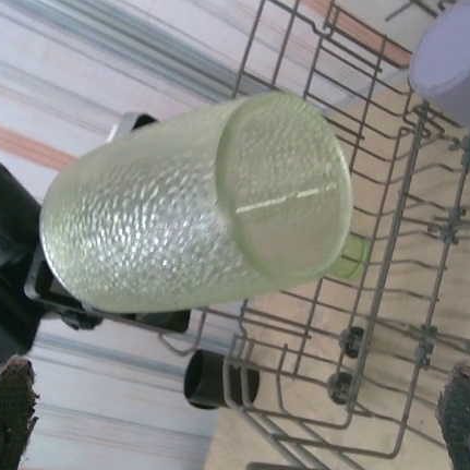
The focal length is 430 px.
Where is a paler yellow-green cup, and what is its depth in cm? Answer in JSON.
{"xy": [219, 204], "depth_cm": 11.3}
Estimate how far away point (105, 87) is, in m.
0.765
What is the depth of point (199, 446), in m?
0.834
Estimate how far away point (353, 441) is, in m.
0.456
